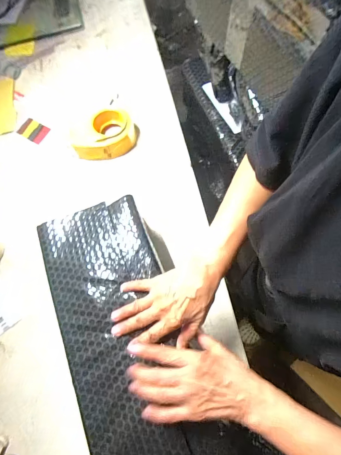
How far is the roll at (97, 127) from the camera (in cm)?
61.3
